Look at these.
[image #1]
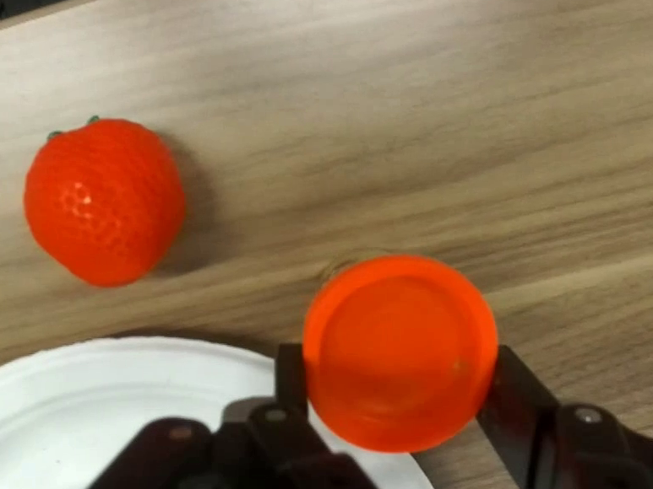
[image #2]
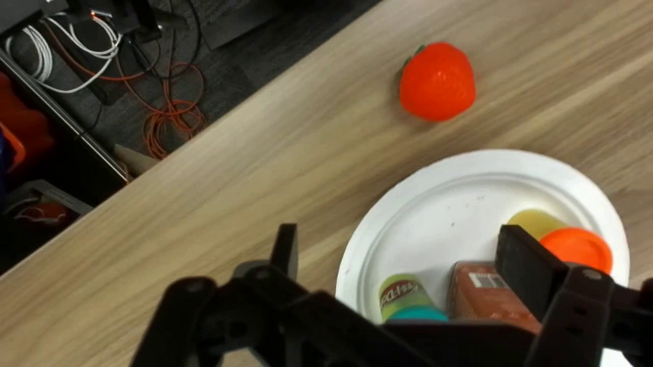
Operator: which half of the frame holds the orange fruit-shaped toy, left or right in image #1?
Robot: Left
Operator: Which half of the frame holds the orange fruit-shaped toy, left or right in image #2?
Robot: Right
